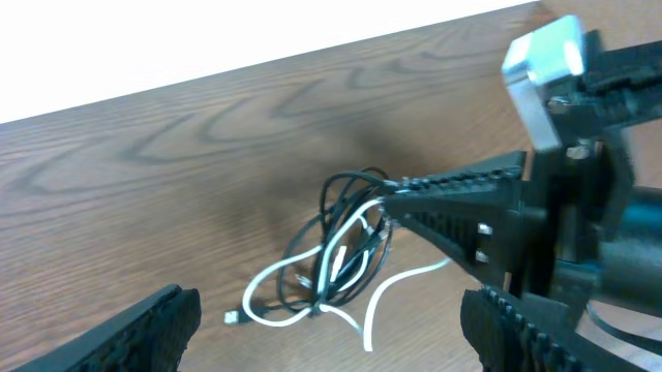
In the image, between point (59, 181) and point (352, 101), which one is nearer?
point (59, 181)

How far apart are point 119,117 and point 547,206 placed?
19.30 inches

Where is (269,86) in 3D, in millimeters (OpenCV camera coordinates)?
(-97, -152, 509)

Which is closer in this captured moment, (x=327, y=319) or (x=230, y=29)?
(x=327, y=319)

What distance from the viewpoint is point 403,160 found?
1.577ft

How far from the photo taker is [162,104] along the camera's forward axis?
0.462 m

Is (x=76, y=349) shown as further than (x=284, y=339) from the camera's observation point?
No

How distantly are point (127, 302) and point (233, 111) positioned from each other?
10.72 inches

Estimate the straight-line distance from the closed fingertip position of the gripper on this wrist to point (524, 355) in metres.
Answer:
0.049

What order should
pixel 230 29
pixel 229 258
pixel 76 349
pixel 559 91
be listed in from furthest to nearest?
pixel 230 29
pixel 229 258
pixel 559 91
pixel 76 349

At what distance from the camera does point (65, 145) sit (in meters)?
0.411

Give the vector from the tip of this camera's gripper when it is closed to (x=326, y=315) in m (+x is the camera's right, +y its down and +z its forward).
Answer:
(-0.007, 0.106, 0.267)

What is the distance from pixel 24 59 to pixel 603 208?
531 mm

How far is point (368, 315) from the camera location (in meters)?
0.369

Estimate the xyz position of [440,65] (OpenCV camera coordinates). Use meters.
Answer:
(0.190, -0.216, 0.597)

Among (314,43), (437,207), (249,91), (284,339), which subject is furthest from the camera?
(314,43)

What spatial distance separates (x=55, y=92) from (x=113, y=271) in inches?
9.65

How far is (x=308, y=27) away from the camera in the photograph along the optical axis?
1.709ft

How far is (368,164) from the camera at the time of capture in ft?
1.538

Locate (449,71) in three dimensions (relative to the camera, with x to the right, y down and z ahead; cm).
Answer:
(20.5, -20.3, 59.2)

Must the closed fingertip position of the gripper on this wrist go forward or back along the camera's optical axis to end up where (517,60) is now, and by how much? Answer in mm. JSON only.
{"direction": "forward", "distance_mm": 34}

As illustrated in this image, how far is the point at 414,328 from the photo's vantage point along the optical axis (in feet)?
1.217

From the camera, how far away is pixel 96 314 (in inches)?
12.95

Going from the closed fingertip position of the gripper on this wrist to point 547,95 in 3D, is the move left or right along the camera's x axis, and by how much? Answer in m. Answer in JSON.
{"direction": "right", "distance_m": 0.079}

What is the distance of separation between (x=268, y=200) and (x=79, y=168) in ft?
0.750

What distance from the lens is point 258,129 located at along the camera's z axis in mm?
467

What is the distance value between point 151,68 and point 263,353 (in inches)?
15.29
